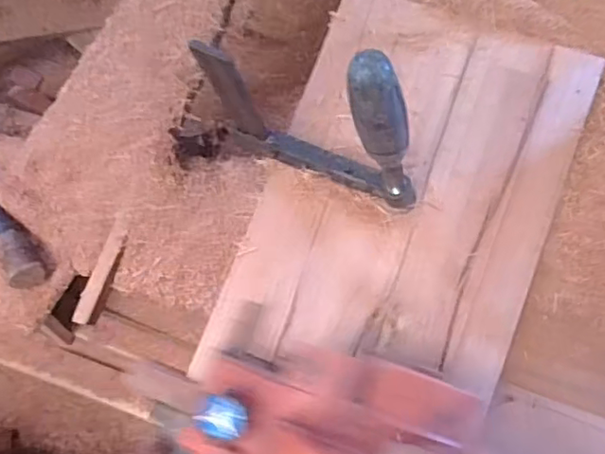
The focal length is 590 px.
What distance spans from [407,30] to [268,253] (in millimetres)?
246

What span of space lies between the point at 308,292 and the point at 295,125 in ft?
0.53

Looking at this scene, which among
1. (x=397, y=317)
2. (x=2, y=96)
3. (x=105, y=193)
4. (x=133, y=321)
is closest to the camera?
(x=397, y=317)

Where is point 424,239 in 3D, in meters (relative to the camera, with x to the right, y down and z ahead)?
(0.105, 0.011, 0.505)

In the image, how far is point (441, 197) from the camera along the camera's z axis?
51.0cm

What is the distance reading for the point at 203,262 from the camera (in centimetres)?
70.5

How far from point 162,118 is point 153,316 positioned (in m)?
0.86

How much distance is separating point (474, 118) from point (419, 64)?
2.86 inches

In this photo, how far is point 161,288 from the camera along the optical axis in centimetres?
71.2

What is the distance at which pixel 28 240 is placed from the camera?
743mm

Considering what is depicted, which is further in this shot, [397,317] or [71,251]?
[71,251]

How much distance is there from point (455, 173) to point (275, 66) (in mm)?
379

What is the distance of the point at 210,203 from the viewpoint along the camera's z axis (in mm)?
712

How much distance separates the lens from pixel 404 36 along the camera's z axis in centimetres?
55.3

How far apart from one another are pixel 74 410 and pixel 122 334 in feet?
0.72

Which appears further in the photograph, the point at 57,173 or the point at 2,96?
the point at 2,96

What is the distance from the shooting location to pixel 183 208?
2.318 feet

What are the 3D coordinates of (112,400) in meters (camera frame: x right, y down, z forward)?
(-0.452, 0.415, 1.455)

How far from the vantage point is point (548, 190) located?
0.51 meters

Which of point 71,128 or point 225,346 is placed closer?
point 225,346

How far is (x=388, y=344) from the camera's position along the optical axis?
488mm

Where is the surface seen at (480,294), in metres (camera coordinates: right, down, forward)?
(0.151, 0.057, 0.491)

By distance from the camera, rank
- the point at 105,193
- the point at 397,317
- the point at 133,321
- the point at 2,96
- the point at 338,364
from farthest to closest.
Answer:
the point at 133,321 > the point at 2,96 > the point at 105,193 > the point at 397,317 > the point at 338,364
